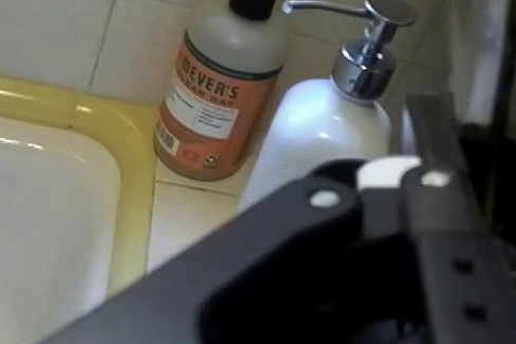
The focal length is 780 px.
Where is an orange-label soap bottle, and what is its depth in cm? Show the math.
Position in the image: (231, 56)
Edges: (186, 33), (279, 72)
Size in the image = √((279 - 186)² + (72 - 33)²) = 101 px
Physical size ≈ 6.4 cm
Depth = focal length · physical size / size in the image = 780 · 6.4 / 101 = 49.4 cm
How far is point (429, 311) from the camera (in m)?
0.089
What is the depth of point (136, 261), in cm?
47.4
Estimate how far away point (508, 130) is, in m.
0.143
